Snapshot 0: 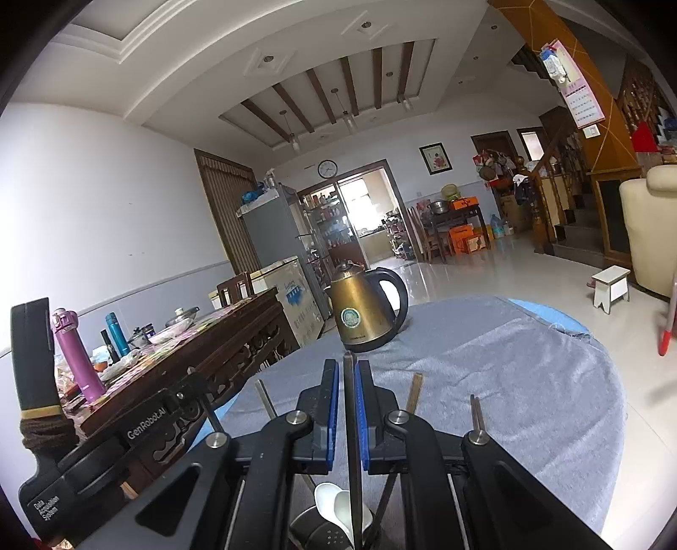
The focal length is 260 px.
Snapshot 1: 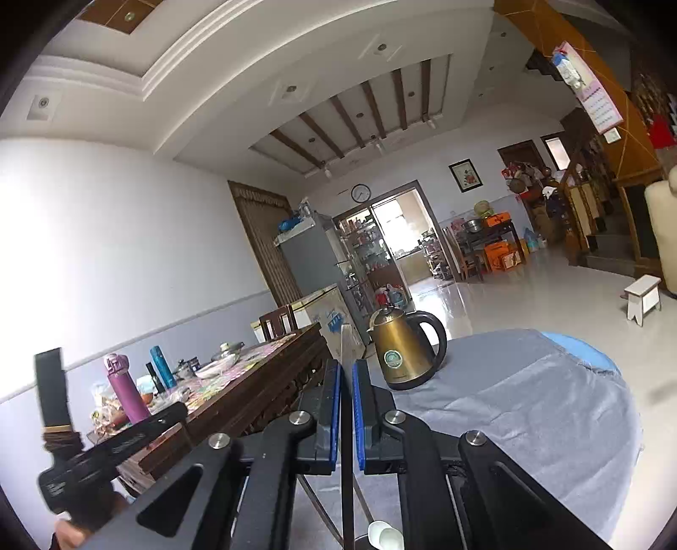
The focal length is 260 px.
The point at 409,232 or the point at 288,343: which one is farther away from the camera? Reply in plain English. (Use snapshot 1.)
Comparing how far the point at 409,232 and the point at 288,343 are from the camera, the farther is the point at 409,232.

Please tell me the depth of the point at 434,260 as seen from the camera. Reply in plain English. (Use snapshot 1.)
The depth of the point at 434,260 is 15.6 feet.

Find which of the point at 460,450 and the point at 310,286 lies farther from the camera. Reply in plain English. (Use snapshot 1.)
Comparing the point at 310,286 and the point at 460,450, the more distant object is the point at 310,286.

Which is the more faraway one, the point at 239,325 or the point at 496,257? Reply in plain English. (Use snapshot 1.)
Of the point at 239,325 and the point at 496,257, the one farther from the camera is the point at 496,257.

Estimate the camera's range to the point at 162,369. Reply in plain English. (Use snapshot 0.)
The distance from the camera to the point at 162,369 is 1.5 feet.

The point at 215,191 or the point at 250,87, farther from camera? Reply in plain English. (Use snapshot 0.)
As for the point at 215,191 and the point at 250,87, the farther away is the point at 215,191.

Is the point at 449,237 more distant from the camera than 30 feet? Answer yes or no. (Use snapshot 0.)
No.

